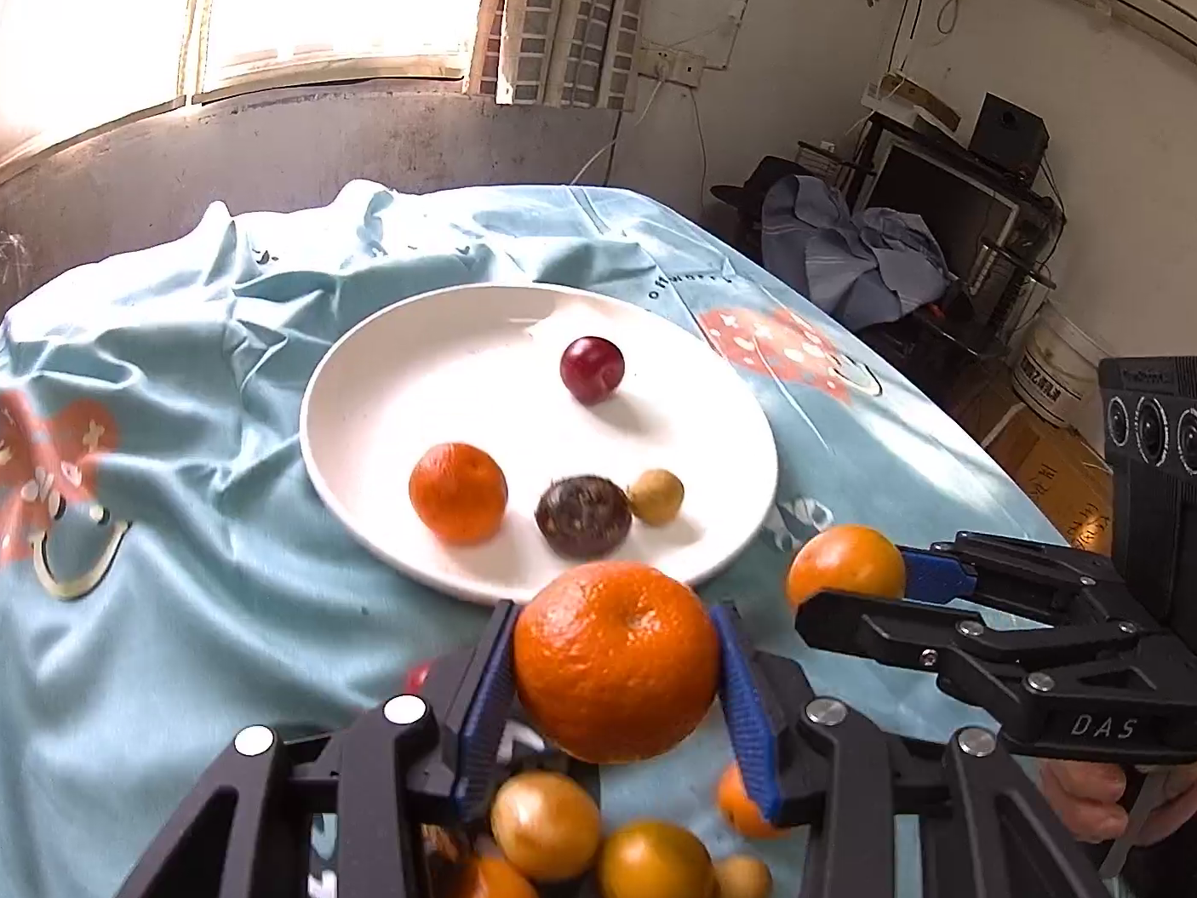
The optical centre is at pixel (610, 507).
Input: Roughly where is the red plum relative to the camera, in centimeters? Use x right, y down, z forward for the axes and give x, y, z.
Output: (-1.3, -6.3, 30.1)
